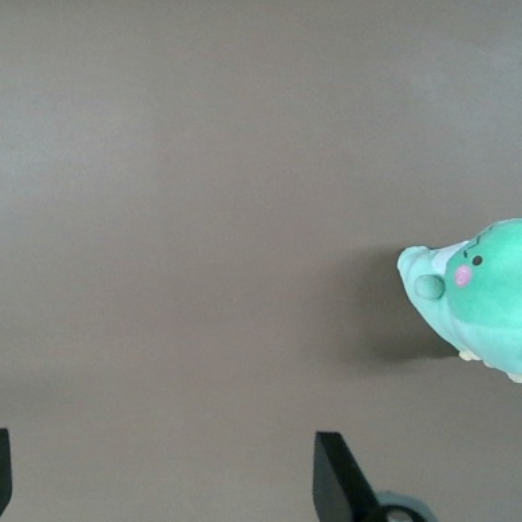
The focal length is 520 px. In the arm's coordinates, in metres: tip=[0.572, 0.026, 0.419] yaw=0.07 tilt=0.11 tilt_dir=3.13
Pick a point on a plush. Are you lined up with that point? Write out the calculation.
Plush: pixel (509, 295)
Going straight down, the gripper lands at: (227, 269)
Offset right in the picture ≈ 0.218 m
Offset up in the picture ≈ 0.005 m (measured parallel to the ground, though from here the point appears below the landing spot)
Picture right, in the arm's axes = (cos(yaw), sin(yaw)) = (cos(0.07), sin(0.07)) = (0.998, 0.070)
Picture up, in the arm's axes = (-sin(yaw), cos(yaw)) = (-0.070, 0.998)
Move = offset right × picture right + offset up × picture up = 0.218 × (0.998, 0.070) + 0.005 × (-0.070, 0.998) = (0.217, 0.020) m
Target = tip + move = (0.572, 0.026) + (0.217, 0.020) = (0.789, 0.046) m
Distance to move = √(0.217² + 0.020²) = 0.218 m
Lined up (within 0.02 m)? 0.218 ≥ 0.02, so no
